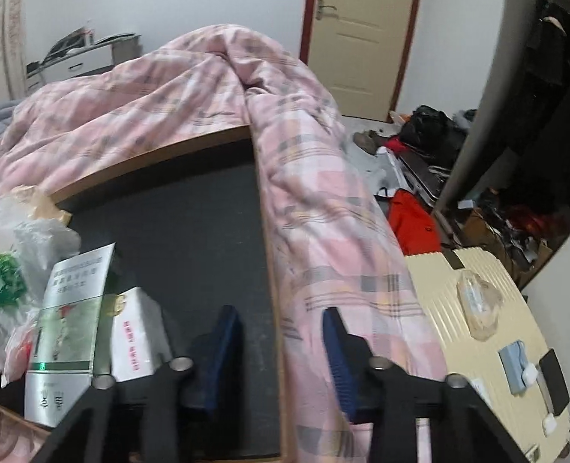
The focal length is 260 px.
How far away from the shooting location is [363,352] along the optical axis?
0.084m

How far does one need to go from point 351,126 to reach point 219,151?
1.780 m

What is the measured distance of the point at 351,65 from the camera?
1628 millimetres

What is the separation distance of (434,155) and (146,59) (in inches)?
37.86

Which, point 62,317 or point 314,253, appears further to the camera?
point 314,253

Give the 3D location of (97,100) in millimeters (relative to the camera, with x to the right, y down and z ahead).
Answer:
(-276, -202, 283)

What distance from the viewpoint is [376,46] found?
151.8 cm

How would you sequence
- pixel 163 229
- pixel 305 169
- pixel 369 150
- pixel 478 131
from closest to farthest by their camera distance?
pixel 163 229
pixel 305 169
pixel 478 131
pixel 369 150

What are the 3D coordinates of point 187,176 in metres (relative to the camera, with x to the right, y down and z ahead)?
(-0.074, -0.042, 0.189)

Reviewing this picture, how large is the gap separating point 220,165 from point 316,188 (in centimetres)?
9.8

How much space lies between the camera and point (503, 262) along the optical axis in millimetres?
591

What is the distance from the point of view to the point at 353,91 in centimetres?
176.9

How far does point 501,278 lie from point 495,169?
46.8cm

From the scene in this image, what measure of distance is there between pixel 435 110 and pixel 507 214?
49.6 cm

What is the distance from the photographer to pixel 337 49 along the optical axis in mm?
1540

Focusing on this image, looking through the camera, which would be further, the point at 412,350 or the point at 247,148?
the point at 247,148

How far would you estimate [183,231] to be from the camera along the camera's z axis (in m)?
0.153

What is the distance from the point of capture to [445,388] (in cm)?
6.0

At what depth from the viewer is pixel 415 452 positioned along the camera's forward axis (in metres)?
0.038

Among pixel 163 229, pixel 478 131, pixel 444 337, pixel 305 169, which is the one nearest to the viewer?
pixel 163 229

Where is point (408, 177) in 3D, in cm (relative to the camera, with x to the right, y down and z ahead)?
(51.0, -23.1, 99.9)

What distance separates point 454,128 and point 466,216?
343 mm

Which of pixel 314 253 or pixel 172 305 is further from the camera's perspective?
pixel 314 253
